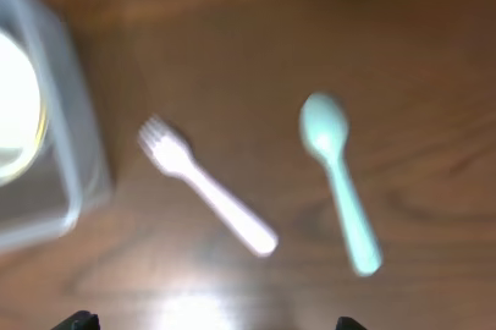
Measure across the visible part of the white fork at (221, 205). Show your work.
True span: about 16.2 cm
Edges: (142, 126), (270, 254)
Span in pixels = sqrt((270 - 142)^2 + (254 - 126)^2) = 181 px
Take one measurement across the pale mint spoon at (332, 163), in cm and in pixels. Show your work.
True span: about 16.3 cm
Edges: (315, 93), (361, 276)
Span in pixels = sqrt((361 - 315)^2 + (276 - 93)^2) = 189 px
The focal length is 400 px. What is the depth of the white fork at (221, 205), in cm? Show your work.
Depth = focal length * true span / span in pixels = 400 * 16.2 / 181 = 35.8 cm
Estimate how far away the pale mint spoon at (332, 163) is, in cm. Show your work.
Depth = focal length * true span / span in pixels = 400 * 16.3 / 189 = 34.5 cm
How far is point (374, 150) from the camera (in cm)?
33.3
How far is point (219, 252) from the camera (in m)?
0.36
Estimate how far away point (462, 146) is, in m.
0.32
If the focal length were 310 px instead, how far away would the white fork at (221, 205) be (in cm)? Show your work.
Depth = focal length * true span / span in pixels = 310 * 16.2 / 181 = 27.7 cm
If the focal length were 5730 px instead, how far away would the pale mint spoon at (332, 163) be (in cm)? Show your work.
Depth = focal length * true span / span in pixels = 5730 * 16.3 / 189 = 494.2 cm
